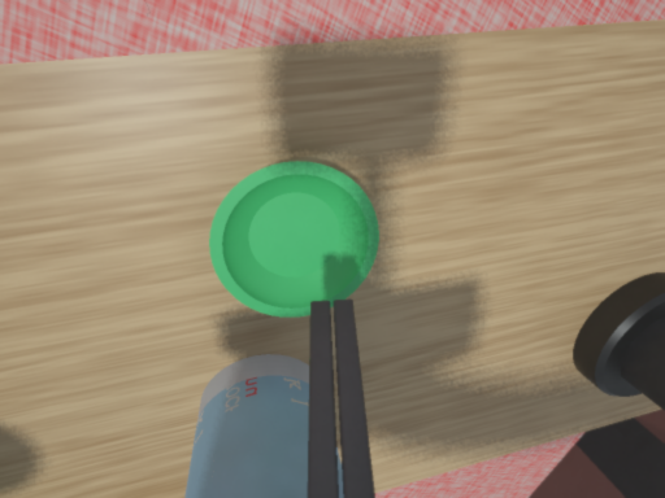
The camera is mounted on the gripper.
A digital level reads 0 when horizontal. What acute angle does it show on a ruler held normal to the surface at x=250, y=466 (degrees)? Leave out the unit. 0
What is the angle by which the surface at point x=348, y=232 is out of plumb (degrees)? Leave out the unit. 50
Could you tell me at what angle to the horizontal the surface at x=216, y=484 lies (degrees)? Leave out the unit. 90
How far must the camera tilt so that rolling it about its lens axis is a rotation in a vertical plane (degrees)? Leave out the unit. 62
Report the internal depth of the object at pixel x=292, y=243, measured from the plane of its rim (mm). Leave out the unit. 11
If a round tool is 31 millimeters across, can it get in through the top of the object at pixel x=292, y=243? yep
